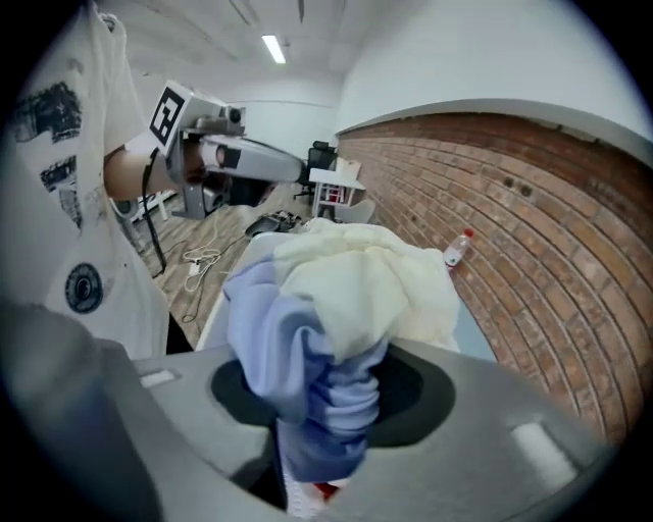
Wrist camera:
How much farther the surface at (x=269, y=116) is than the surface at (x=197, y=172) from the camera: 9.5 ft.
